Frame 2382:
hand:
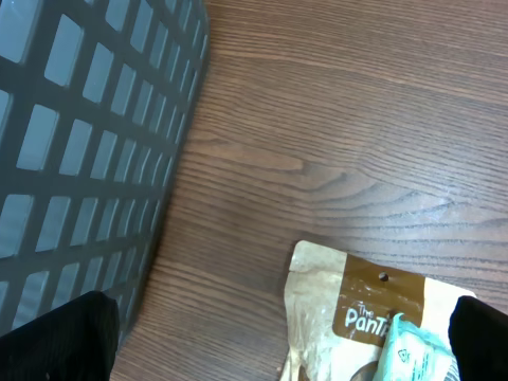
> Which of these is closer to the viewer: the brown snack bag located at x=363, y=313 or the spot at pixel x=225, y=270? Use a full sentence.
Weighing the brown snack bag located at x=363, y=313 against the spot at pixel x=225, y=270 for camera distance, the nearer is the brown snack bag located at x=363, y=313.
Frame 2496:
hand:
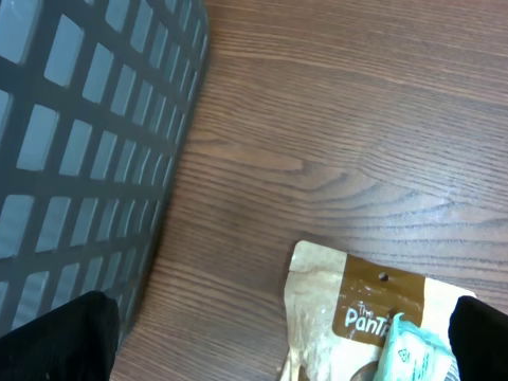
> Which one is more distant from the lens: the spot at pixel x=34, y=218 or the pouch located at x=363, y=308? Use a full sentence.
Of the spot at pixel x=34, y=218 and the pouch located at x=363, y=308, the more remote from the camera is the pouch located at x=363, y=308.
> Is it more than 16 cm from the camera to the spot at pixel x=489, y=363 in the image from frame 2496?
no
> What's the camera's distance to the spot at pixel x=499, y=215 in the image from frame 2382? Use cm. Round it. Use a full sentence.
The camera sees the spot at pixel x=499, y=215 in the image from frame 2382 at a depth of 27 cm.
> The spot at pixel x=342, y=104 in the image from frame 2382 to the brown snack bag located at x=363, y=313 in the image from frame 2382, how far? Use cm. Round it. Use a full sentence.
The segment joining the spot at pixel x=342, y=104 in the image from frame 2382 and the brown snack bag located at x=363, y=313 in the image from frame 2382 has a length of 18 cm.
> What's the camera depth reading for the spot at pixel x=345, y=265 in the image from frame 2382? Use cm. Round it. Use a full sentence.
From the lens, the spot at pixel x=345, y=265 in the image from frame 2382 is about 28 cm away.
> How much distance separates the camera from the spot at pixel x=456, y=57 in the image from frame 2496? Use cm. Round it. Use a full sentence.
The spot at pixel x=456, y=57 in the image from frame 2496 is at a depth of 28 cm.
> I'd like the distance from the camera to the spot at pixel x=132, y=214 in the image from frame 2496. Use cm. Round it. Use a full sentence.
The range from the camera to the spot at pixel x=132, y=214 in the image from frame 2496 is 24 cm.
